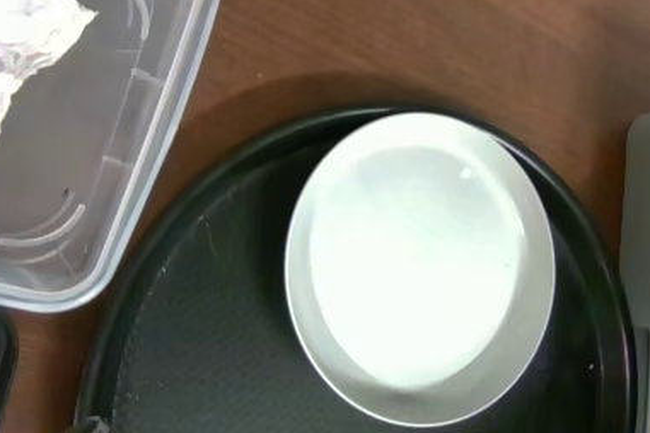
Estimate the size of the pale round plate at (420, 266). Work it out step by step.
Real span ≈ 18.9 cm
Edge pixels: (420, 115), (420, 427)
Span in the image = 427 − 115 = 312 px
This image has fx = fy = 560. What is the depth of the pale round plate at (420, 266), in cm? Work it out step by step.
Distance = focal length × real span ÷ span in the image = 560 × 18.9 ÷ 312 = 33.9 cm
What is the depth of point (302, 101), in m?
0.326
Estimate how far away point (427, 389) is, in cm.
34.6
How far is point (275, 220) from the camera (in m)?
0.312
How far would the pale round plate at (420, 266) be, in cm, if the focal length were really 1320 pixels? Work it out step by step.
Distance = focal length × real span ÷ span in the image = 1320 × 18.9 ÷ 312 = 80.0 cm
